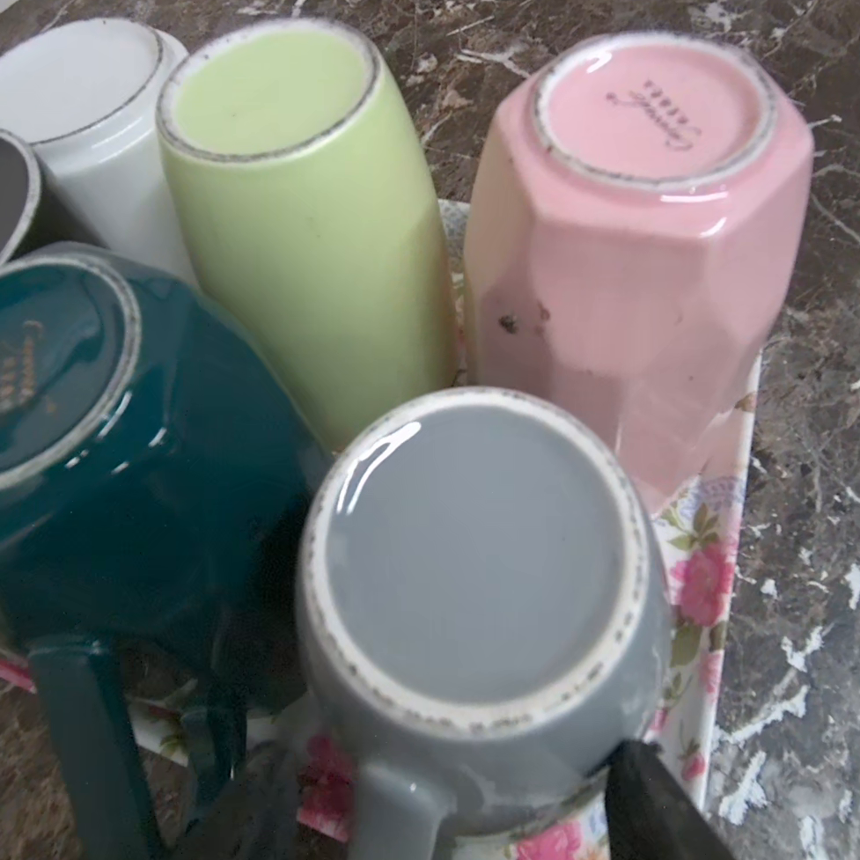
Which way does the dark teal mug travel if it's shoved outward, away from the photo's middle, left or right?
left
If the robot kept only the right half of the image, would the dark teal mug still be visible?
no
